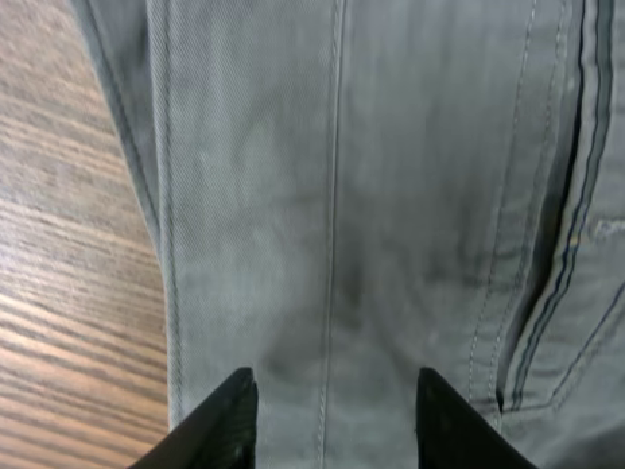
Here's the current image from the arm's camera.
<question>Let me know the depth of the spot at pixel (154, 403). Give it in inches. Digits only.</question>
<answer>5.9</answer>
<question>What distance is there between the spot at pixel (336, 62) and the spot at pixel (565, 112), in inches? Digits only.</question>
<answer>2.6</answer>
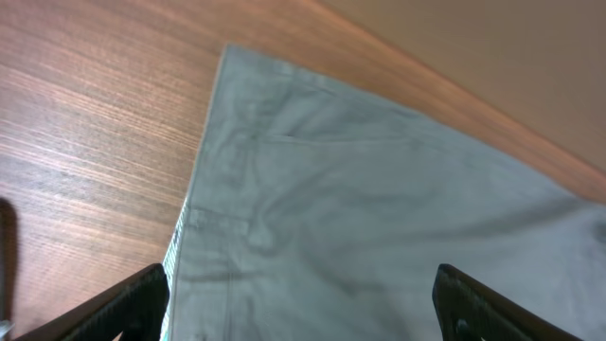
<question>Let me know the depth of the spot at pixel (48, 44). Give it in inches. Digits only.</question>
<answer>8.4</answer>
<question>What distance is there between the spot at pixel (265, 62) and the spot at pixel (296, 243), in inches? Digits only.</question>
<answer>6.2</answer>
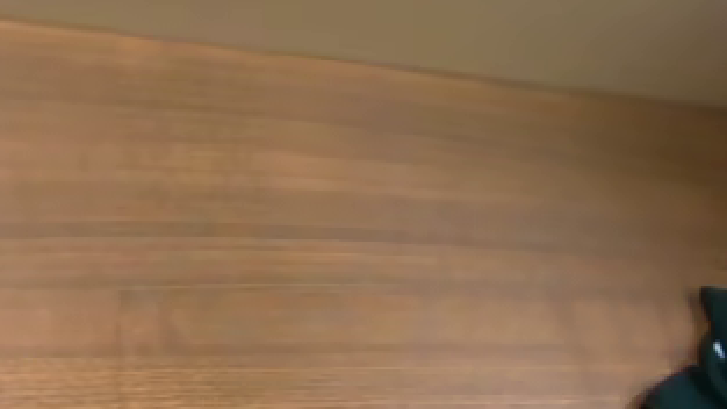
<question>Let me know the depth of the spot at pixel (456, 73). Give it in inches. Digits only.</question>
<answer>32.5</answer>
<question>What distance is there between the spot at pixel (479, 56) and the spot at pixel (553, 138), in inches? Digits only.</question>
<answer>4.5</answer>
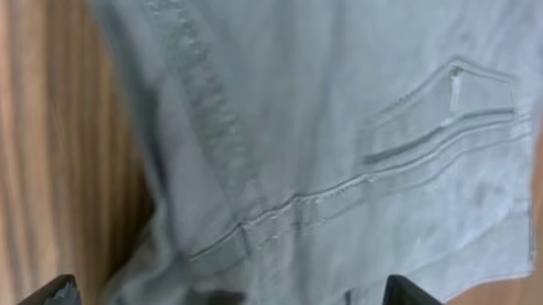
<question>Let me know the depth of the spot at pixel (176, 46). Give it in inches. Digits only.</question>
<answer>8.4</answer>
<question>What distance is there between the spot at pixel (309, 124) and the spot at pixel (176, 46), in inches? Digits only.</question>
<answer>4.1</answer>
